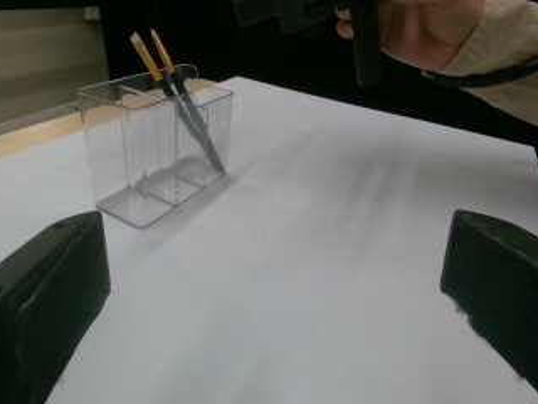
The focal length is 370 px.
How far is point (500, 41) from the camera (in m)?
0.30
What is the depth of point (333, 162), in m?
0.43
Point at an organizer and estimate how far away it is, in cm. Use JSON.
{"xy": [157, 137], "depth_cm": 26.6}
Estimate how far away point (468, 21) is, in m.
0.29
